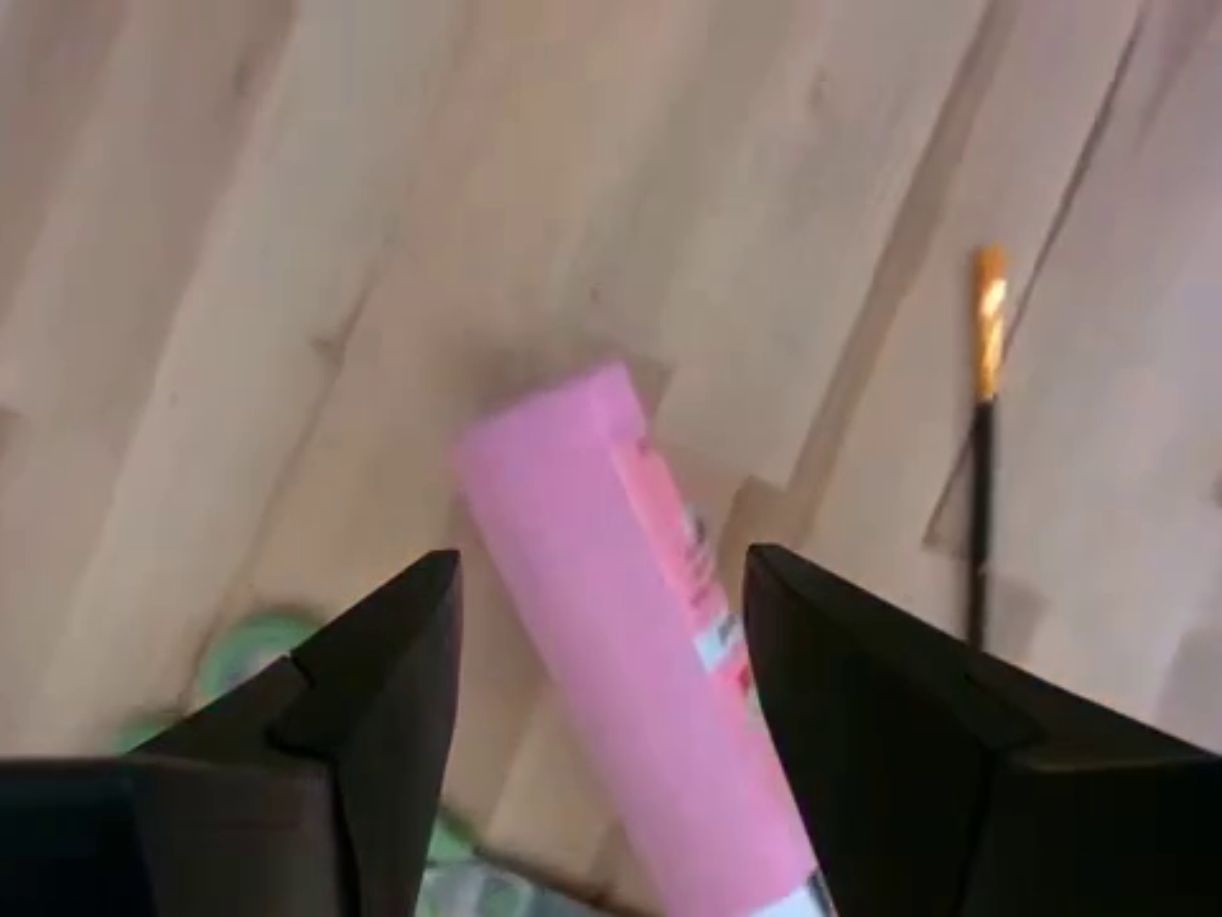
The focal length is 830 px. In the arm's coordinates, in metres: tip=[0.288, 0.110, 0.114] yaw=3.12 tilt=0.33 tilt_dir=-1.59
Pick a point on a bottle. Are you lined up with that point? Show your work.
Bottle: at (619, 599)
Where the gripper would land: (586, 525)
Offset right in the picture ≈ 0.008 m
Offset up in the picture ≈ -0.018 m
Picture right, in the arm's axes = (cos(yaw), sin(yaw)) = (cos(3.12), sin(3.12)) = (-1.000, 0.022)
Picture up, in the arm's axes = (-sin(yaw), cos(yaw)) = (-0.022, -1.000)
Move = offset right · picture right + offset up · picture up = 0.008 · (-1.000, 0.022) + (-0.018) · (-0.022, -1.000) = (-0.008, 0.018) m
Goal = tip + move = (0.288, 0.110) + (-0.008, 0.018) = (0.280, 0.128) m
Distance to move = √((-0.008)² + 0.018²) = 0.01970 m
Lined up (within 0.02 m)? 0.01970 < 0.02, so yes
